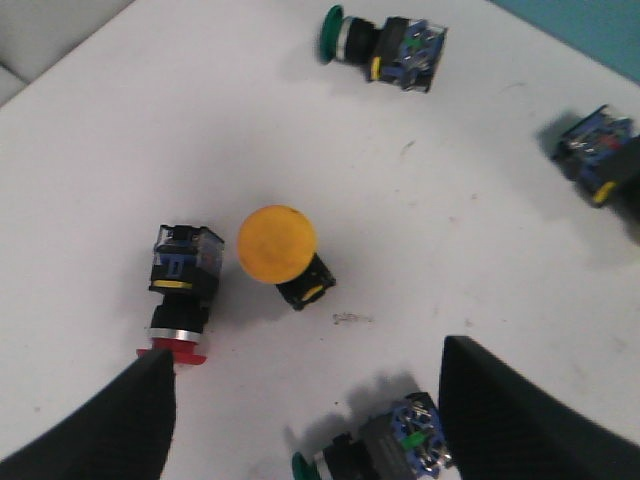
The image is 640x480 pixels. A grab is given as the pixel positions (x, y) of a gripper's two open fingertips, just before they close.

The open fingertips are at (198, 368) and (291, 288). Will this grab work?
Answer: No

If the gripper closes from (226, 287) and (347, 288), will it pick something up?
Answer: Yes

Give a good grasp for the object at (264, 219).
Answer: [[242, 294], [328, 217]]

